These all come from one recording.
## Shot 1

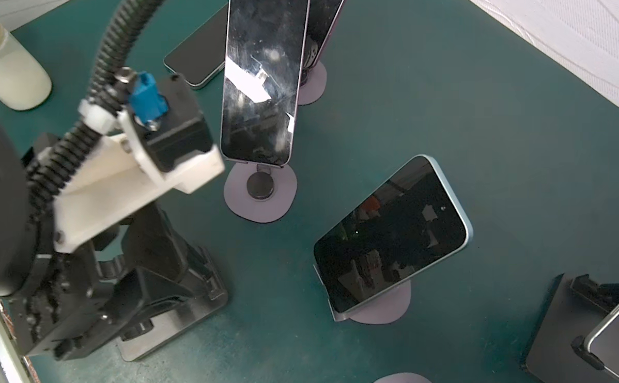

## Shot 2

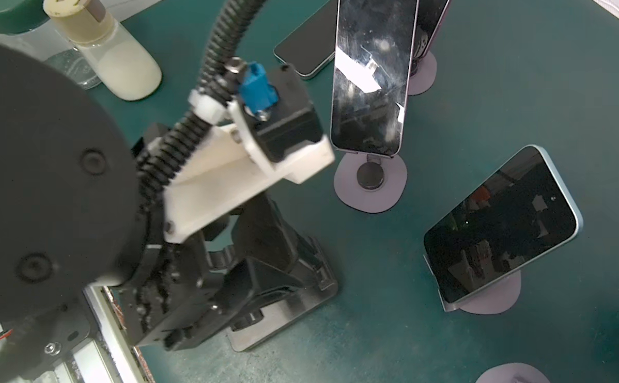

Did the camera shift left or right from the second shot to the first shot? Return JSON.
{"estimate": "right"}
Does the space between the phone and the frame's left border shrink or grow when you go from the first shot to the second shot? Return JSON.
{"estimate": "grow"}
